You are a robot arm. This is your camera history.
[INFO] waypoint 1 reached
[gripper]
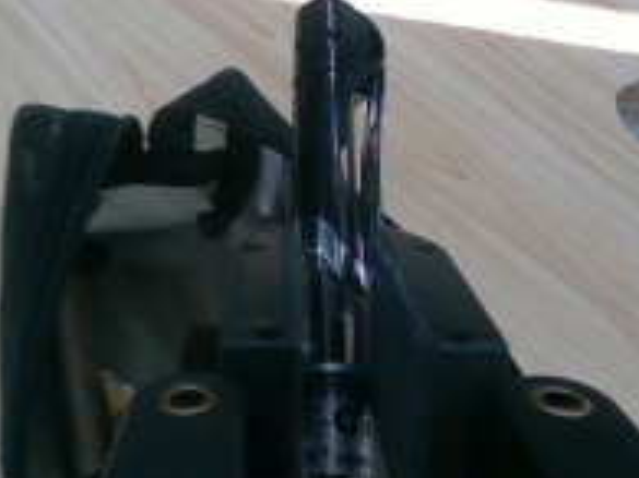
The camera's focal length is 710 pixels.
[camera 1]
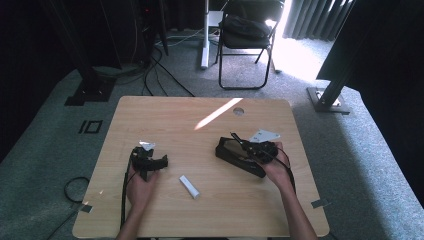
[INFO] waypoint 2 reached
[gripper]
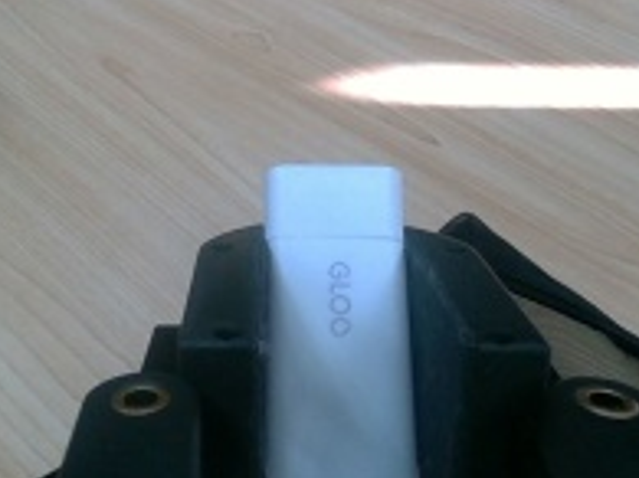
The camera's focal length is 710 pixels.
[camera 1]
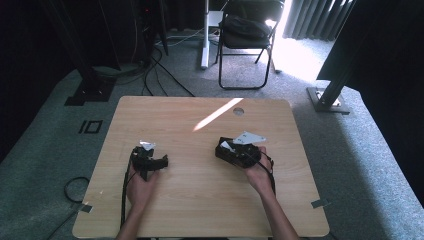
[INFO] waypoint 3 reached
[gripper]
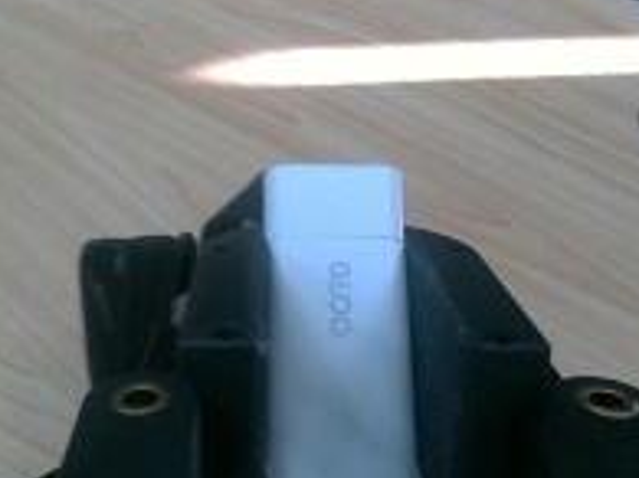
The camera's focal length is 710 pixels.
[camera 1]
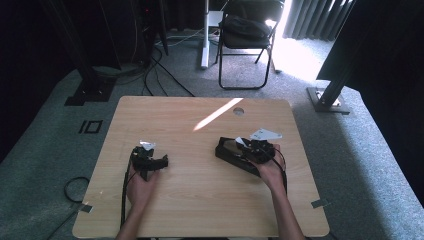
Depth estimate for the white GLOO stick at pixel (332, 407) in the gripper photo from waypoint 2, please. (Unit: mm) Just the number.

92

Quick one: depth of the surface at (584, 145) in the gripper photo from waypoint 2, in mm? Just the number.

308

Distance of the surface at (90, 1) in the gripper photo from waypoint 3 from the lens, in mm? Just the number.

360

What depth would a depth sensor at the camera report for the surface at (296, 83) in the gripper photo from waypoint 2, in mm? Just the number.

319

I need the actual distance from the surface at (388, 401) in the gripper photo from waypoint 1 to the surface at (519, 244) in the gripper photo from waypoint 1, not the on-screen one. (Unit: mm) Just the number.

181

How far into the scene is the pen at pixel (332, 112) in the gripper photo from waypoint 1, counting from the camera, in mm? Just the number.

122

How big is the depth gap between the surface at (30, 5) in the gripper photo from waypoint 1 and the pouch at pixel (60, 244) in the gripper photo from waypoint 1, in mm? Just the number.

142

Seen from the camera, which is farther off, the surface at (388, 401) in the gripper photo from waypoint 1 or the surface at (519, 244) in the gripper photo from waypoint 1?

surface at (519, 244) in the gripper photo from waypoint 1

